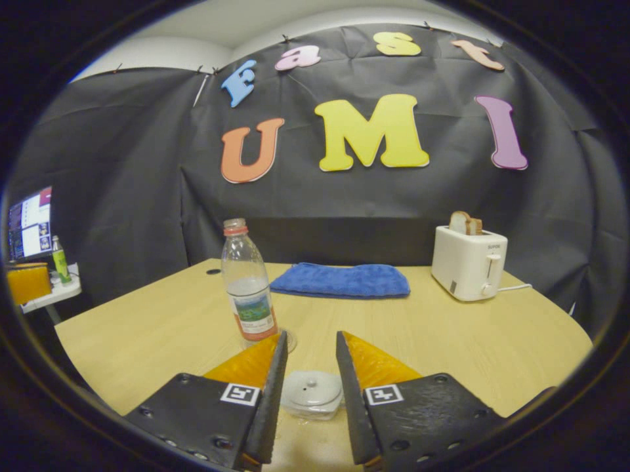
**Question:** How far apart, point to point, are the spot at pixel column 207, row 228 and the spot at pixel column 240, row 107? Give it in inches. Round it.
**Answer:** The vector from the spot at pixel column 207, row 228 to the spot at pixel column 240, row 107 has a length of 25 inches.

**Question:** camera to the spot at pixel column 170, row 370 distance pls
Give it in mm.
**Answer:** In camera coordinates, the spot at pixel column 170, row 370 has a depth of 210 millimetres.

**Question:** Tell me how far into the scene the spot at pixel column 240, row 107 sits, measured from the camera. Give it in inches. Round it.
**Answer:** The distance between the lens and the spot at pixel column 240, row 107 is 30 inches.

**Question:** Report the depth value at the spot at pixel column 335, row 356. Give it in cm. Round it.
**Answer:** The spot at pixel column 335, row 356 lies at roughly 28 centimetres from the camera.

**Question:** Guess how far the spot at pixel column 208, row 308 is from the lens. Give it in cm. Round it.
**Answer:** From the viewpoint of this photo, the spot at pixel column 208, row 308 is 44 centimetres away.

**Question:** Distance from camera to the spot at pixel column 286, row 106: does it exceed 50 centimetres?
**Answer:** yes

